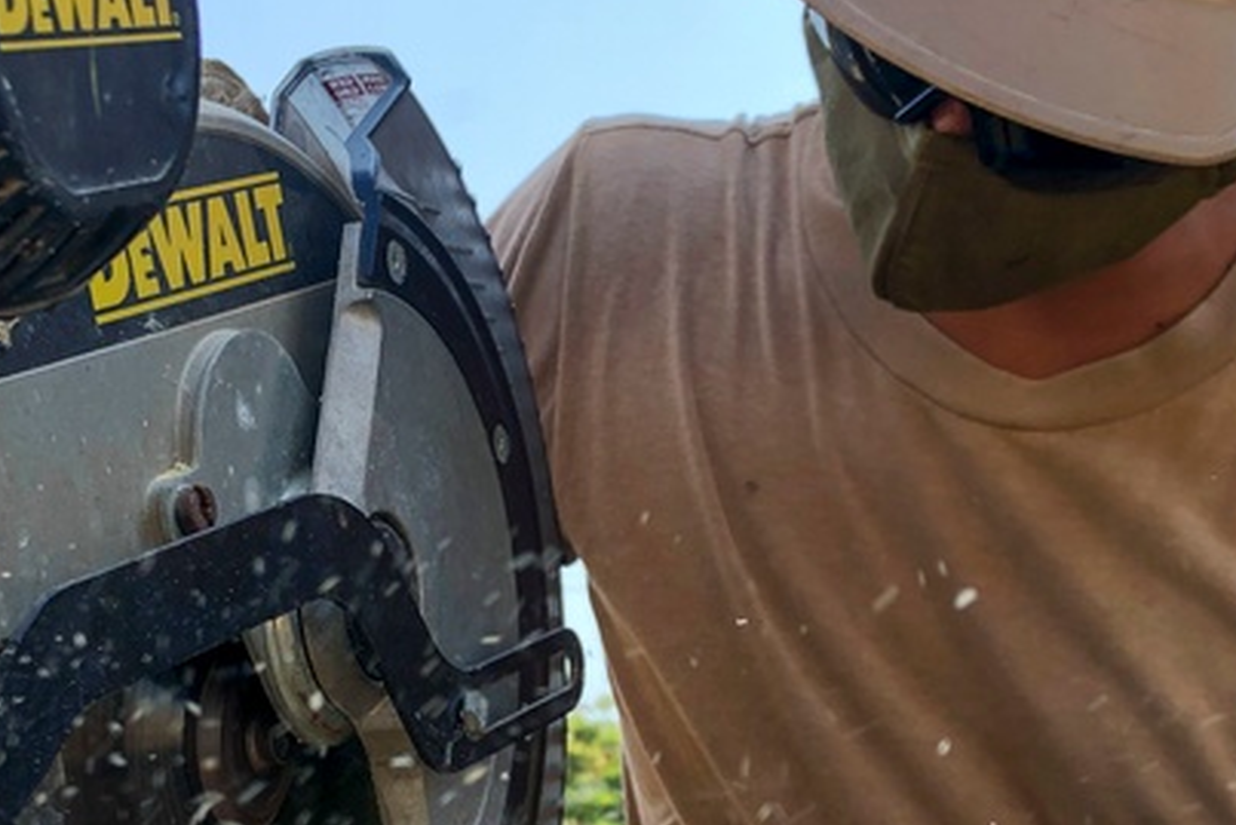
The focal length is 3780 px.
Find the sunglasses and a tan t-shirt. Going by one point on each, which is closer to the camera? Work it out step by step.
Sunglasses: pixel (989, 130), depth ≈ 124.7 cm
Tan t-shirt: pixel (1102, 636), depth ≈ 142.6 cm
Depths: 124.7 < 142.6
Closer: sunglasses
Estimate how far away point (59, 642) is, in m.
1.001
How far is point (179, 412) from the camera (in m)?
1.090
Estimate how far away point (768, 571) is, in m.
1.471
